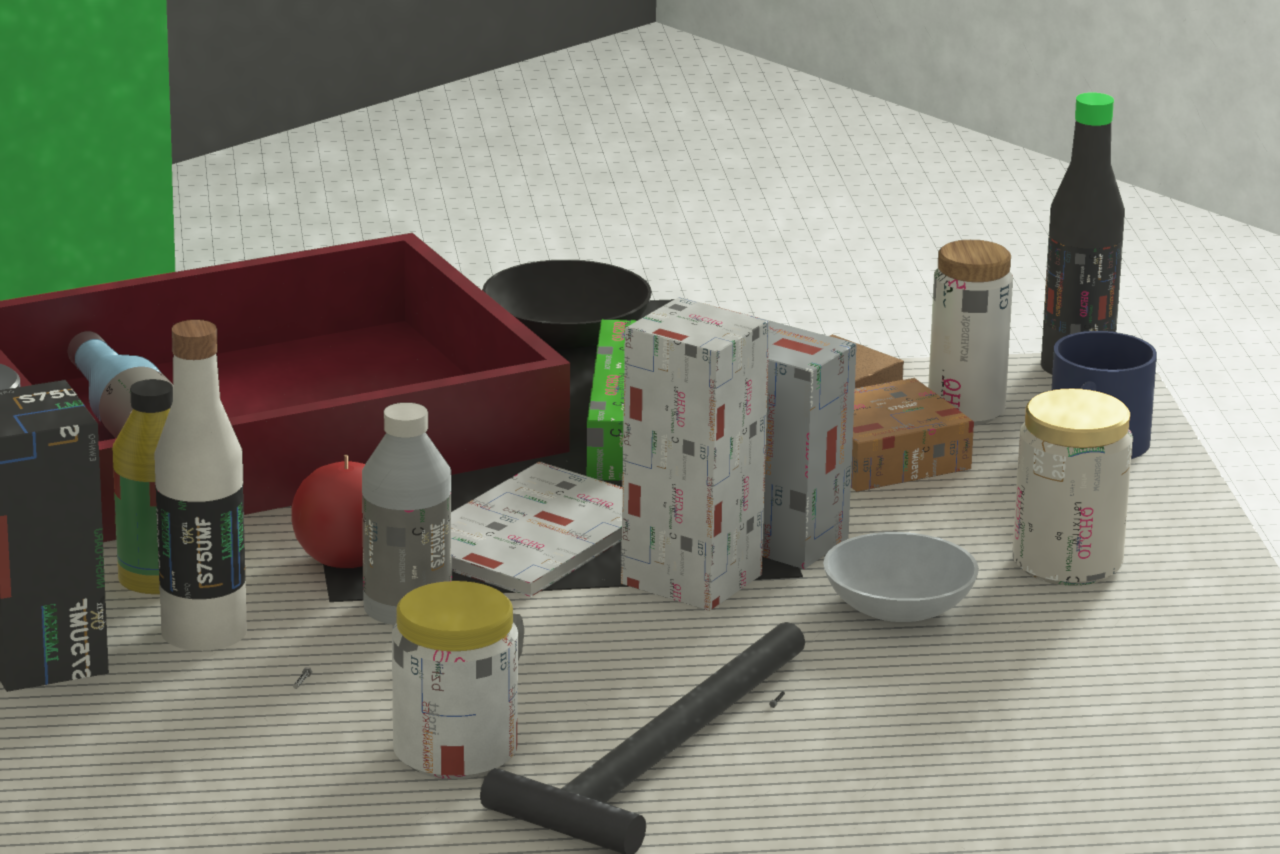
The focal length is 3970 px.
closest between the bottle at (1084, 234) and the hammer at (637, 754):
the hammer
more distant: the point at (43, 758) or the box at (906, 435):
the box at (906, 435)
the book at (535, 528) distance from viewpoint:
9.6 ft
